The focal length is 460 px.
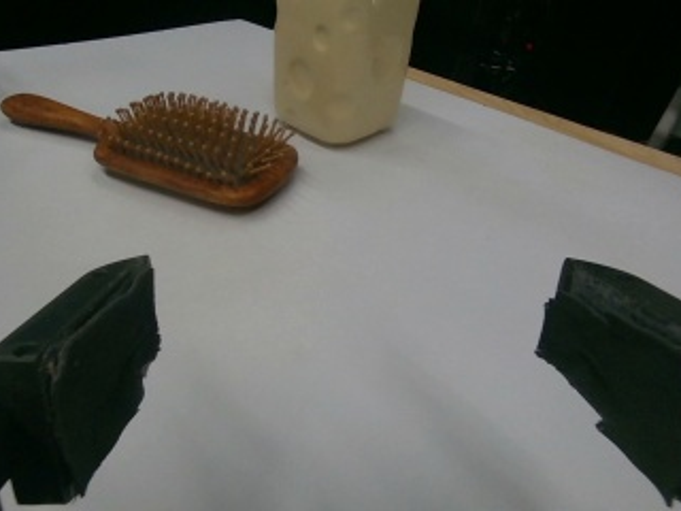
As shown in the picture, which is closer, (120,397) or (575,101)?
(120,397)

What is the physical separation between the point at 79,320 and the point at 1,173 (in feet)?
0.966

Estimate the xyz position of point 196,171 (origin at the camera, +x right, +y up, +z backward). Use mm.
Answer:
(-85, 50, -269)

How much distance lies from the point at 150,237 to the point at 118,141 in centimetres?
8.0

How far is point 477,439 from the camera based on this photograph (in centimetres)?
17.8

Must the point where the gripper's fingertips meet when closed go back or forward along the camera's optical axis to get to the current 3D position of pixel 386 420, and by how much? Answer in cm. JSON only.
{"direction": "forward", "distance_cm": 6.7}

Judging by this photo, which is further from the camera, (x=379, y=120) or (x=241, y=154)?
(x=379, y=120)

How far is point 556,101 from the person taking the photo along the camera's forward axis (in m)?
1.753

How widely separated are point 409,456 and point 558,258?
0.528 feet

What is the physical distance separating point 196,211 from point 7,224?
0.345ft

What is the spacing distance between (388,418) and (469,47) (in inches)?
62.50

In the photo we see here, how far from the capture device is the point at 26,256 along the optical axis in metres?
0.227

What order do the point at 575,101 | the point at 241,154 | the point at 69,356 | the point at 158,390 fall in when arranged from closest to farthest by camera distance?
the point at 69,356
the point at 158,390
the point at 241,154
the point at 575,101

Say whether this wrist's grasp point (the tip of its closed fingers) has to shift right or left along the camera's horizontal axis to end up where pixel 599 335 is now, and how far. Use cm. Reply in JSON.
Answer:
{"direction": "right", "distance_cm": 4.4}

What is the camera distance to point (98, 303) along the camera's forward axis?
7.0 centimetres

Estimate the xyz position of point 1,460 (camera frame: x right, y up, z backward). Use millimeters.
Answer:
(-46, -28, -59)

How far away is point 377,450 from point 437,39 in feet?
5.351

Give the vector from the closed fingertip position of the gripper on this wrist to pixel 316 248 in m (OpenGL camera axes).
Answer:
(-0.014, 0.011, -0.146)

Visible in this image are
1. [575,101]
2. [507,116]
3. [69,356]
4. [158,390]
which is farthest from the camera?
[575,101]

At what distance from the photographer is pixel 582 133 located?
0.435 meters

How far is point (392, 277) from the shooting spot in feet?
0.805

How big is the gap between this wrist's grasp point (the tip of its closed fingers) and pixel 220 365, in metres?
0.100

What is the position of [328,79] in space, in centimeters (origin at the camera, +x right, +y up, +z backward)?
(-0.9, 12.1, -31.9)

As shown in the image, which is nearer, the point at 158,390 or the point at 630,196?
the point at 158,390

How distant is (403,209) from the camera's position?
0.298m

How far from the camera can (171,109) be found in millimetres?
304

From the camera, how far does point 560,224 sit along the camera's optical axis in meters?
0.303
